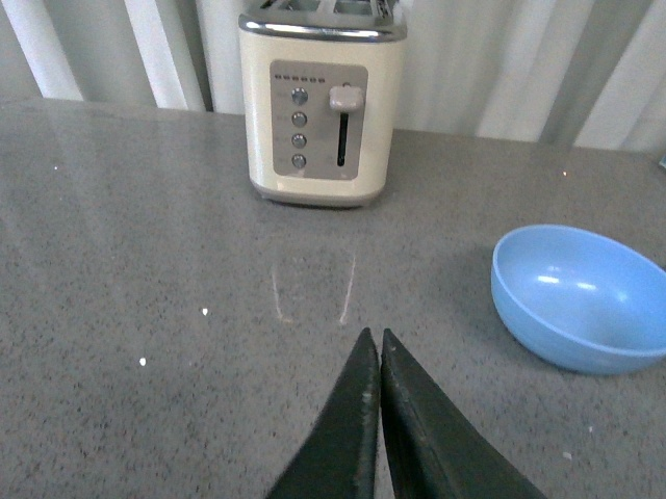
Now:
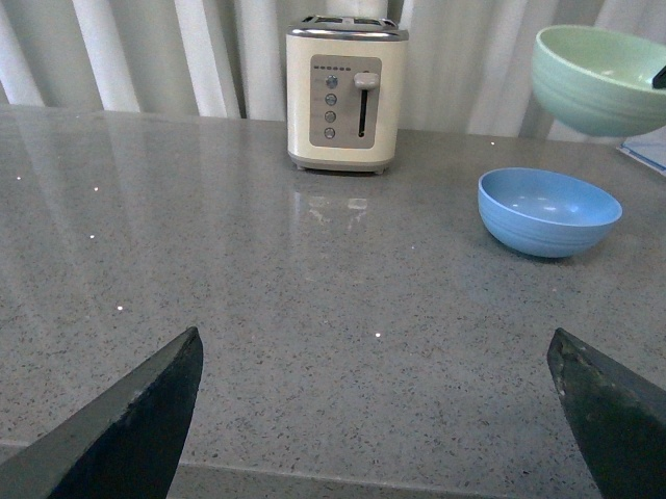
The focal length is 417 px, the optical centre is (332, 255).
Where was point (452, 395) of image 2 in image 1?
out of view
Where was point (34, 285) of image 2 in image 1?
out of view
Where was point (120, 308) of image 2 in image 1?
out of view
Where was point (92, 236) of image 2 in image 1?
out of view
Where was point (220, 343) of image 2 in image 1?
out of view
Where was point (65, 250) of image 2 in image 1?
out of view
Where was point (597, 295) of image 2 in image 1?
[652, 441]
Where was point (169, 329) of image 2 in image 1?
out of view
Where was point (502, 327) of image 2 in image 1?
out of view
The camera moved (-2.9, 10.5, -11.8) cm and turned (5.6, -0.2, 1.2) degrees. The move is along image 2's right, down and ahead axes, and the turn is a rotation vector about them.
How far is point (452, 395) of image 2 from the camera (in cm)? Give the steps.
Match in image 1: out of view, so can't triangulate
Depth by eye ≈ 26.6 cm
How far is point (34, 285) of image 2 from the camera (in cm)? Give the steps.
Match in image 1: out of view, so can't triangulate
Depth by eye ≈ 34.5 cm
